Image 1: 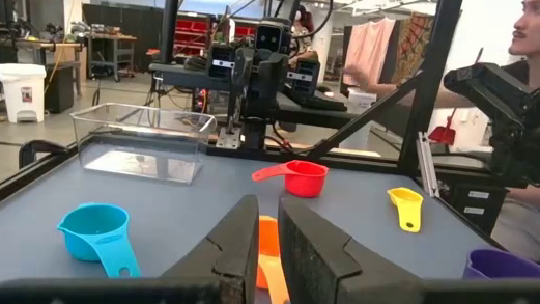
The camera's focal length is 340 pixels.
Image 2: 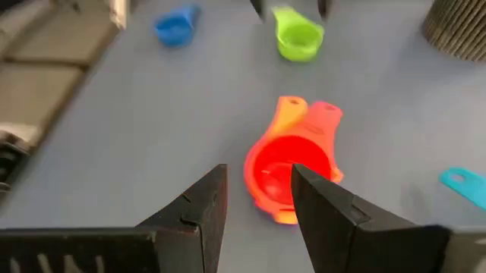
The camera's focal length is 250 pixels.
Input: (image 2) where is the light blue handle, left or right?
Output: right
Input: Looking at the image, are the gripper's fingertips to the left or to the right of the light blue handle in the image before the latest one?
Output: right
